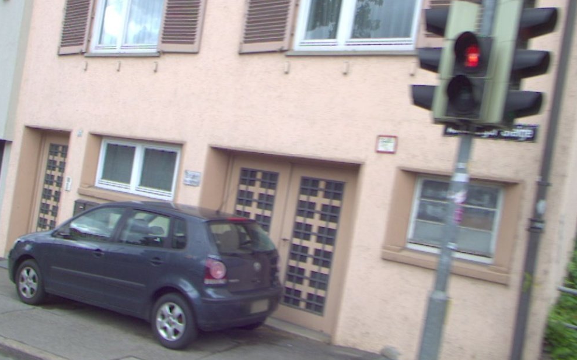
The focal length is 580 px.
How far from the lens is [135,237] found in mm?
6539

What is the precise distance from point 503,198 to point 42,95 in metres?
8.34

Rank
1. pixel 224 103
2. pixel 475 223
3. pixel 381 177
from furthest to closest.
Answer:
pixel 224 103, pixel 381 177, pixel 475 223

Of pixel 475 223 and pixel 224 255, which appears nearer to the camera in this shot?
pixel 224 255

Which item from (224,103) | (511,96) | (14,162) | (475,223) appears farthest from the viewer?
(14,162)

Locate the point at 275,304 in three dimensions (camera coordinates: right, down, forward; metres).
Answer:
(-0.16, 1.41, 6.68)

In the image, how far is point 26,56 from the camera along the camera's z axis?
1106 cm

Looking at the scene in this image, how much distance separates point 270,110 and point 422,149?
219 centimetres

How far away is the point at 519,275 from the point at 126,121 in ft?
20.8

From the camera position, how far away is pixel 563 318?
5763 millimetres

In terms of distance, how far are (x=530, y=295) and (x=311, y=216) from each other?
2928 mm

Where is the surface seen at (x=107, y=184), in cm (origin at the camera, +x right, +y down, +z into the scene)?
(-308, 8, 965)

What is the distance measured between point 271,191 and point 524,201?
3331 mm

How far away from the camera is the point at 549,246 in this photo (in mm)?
5876

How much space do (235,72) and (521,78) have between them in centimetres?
470

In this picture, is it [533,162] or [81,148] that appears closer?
[533,162]

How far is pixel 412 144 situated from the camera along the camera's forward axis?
6.74 metres

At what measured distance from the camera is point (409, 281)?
21.5 feet

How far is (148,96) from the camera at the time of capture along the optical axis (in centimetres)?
915

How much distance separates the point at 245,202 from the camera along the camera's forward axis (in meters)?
8.30

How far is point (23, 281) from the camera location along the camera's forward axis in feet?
24.1

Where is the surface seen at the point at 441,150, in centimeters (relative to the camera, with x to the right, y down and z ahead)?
(170, -31, 655)

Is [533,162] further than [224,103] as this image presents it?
No
